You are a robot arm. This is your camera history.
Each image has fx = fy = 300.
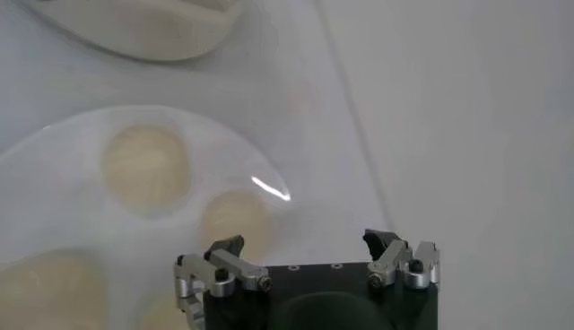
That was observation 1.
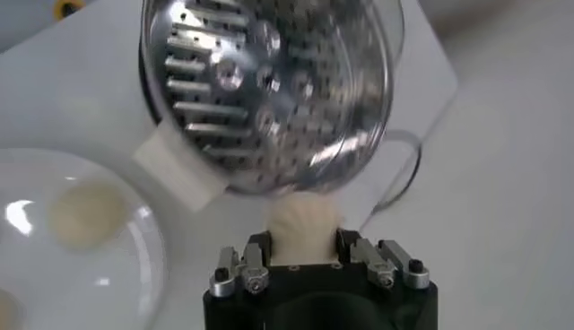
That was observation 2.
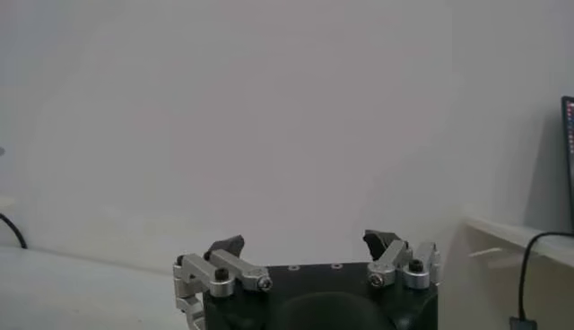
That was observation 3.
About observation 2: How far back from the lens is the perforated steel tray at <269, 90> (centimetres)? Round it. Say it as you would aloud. thirty-eight centimetres
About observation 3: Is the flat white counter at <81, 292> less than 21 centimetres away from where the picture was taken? no
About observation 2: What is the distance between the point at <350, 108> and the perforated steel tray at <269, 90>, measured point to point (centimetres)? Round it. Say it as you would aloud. eleven centimetres
